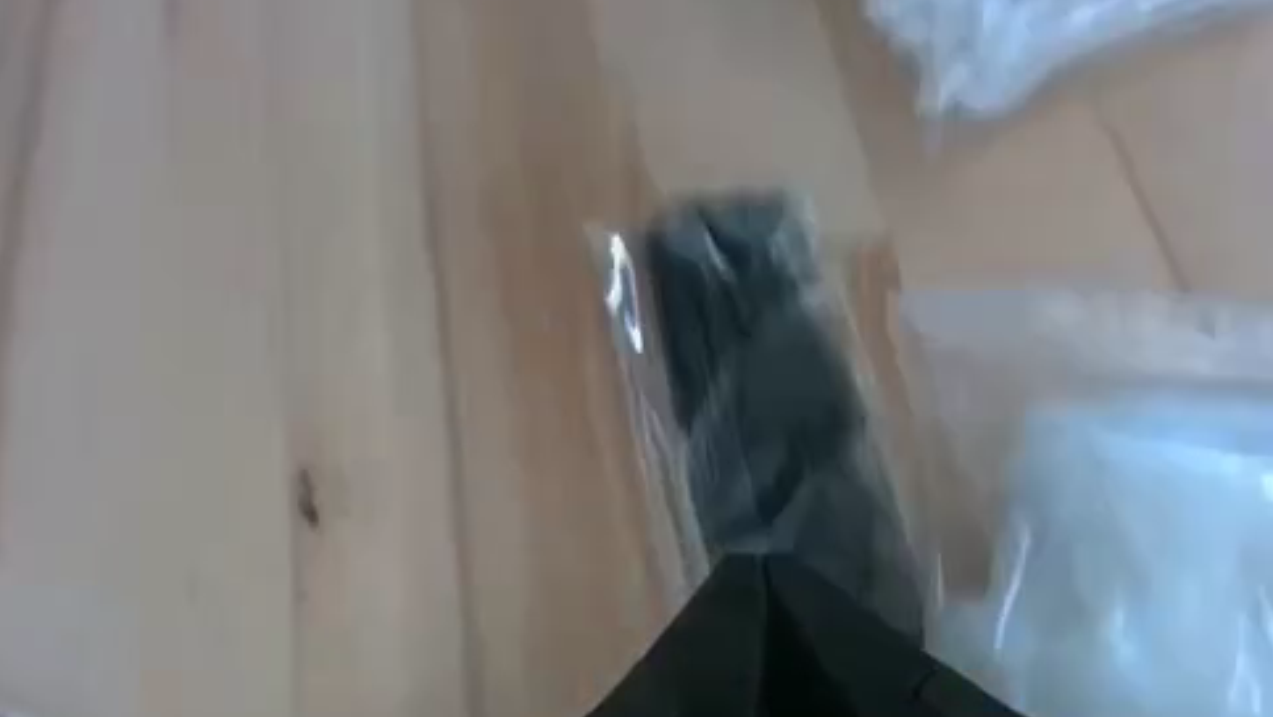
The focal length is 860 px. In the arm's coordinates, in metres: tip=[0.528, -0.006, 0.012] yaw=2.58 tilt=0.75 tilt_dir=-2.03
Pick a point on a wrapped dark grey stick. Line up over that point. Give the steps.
Wrapped dark grey stick: pixel (755, 523)
Where the gripper would land: (774, 612)
Gap right in the image ≈ -0.003 m
Gap up in the image ≈ 0.014 m
Image right, in the arm's axes = (cos(yaw), sin(yaw)) = (cos(2.58), sin(2.58)) = (-0.846, 0.533)
Image up, in the arm's axes = (-sin(yaw), cos(yaw)) = (-0.533, -0.846)
Move = gap right × image right + gap up × image up = -0.003 × (-0.846, 0.533) + 0.014 × (-0.533, -0.846) = (-0.005, -0.013) m
Target = tip + move = (0.528, -0.006) + (-0.005, -0.013) = (0.523, -0.019) m
Distance to move = √((-0.005)² + (-0.013)²) = 0.014 m
Lined up before the move (within 0.02 m)? 0.014 < 0.02, so yes
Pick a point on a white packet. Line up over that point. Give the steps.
White packet: pixel (1242, 586)
Where the gripper would land: (774, 612)
Gap right in the image ≈ 0.065 m
Gap up in the image ≈ 0.002 m
Image right, in the arm's axes = (cos(yaw), sin(yaw)) = (cos(2.58), sin(2.58)) = (-0.846, 0.533)
Image up, in the arm's axes = (-sin(yaw), cos(yaw)) = (-0.533, -0.846)
Move = gap right × image right + gap up × image up = 0.065 × (-0.846, 0.533) + 0.002 × (-0.533, -0.846) = (-0.056, 0.033) m
Target = tip + move = (0.528, -0.006) + (-0.056, 0.033) = (0.472, 0.027) m
Distance to move = √((-0.056)² + 0.033²) = 0.065 m
Lined up before the move (within 0.02 m)? 0.065 ≥ 0.02, so no
